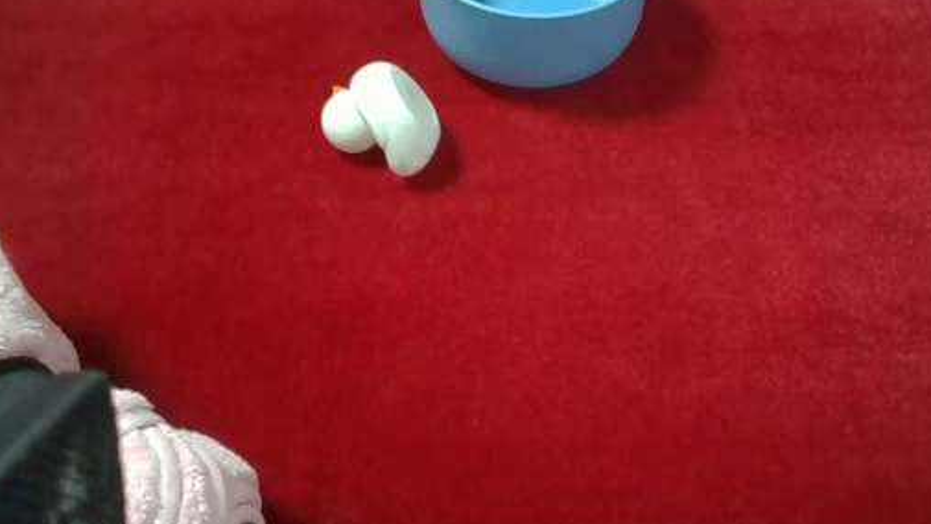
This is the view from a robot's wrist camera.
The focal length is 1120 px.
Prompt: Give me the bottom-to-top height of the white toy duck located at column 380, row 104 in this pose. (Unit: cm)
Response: 3.9

